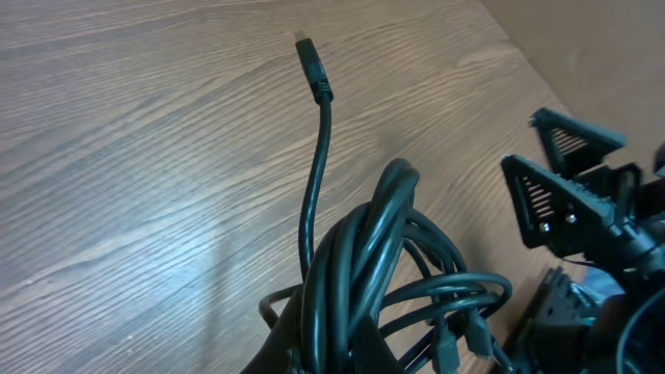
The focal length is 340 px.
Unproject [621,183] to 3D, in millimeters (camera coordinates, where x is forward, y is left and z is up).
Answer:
(283, -245, 4)

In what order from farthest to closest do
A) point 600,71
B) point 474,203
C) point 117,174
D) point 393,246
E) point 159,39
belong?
point 600,71 → point 474,203 → point 159,39 → point 117,174 → point 393,246

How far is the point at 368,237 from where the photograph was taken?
3.36 inches

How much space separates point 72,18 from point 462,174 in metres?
0.538

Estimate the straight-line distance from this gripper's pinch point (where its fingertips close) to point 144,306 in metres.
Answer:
0.264

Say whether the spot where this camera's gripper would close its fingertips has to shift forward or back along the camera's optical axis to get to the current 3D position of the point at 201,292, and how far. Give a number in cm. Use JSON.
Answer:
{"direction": "forward", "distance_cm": 21.8}

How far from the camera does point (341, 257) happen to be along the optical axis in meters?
0.080

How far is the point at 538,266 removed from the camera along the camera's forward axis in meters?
0.523

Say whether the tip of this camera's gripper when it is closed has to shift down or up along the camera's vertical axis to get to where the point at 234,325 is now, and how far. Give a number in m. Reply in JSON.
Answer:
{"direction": "down", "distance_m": 0.096}

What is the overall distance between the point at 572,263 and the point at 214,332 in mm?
566

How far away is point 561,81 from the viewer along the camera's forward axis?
0.750 meters

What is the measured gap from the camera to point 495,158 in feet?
1.905

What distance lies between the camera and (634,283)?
0.289 m

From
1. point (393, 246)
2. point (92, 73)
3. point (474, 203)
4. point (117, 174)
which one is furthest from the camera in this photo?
point (474, 203)

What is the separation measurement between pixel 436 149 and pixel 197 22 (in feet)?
1.243

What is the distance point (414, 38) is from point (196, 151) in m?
0.451

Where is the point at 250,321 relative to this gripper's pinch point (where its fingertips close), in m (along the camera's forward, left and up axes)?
(0.227, 0.078, -0.095)

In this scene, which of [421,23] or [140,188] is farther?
[421,23]

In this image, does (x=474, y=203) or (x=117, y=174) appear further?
(x=474, y=203)

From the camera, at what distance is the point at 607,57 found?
2.221 ft

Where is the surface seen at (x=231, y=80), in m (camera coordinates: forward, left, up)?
(0.414, 0.126, 0.132)

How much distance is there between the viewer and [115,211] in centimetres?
30.9

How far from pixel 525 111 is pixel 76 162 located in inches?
29.28

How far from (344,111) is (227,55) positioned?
16.9 cm

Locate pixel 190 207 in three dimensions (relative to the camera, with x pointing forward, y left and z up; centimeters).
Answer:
(33.8, 14.3, -2.0)

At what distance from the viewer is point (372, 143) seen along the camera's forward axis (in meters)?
0.474

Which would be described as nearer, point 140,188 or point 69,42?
point 140,188
